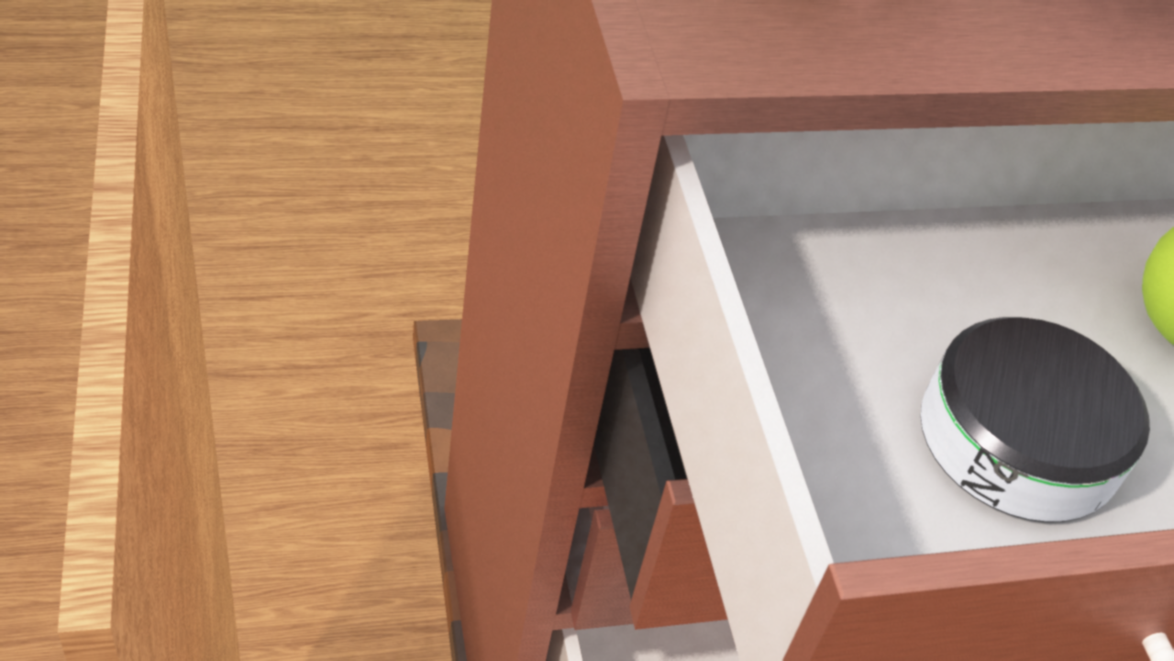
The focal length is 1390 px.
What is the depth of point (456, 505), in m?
1.056
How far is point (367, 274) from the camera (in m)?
2.537
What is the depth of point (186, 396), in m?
1.024
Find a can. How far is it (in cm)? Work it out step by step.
Pixel: (1034, 419)
Endpoints: (935, 370), (1132, 468)
Size in the image = √((1132 − 935)² + (468 − 370)²) = 220 px
Physical size ≈ 8.2 cm
Depth = focal length × physical size / size in the image = 1390 × 8.2 / 220 = 51.8 cm
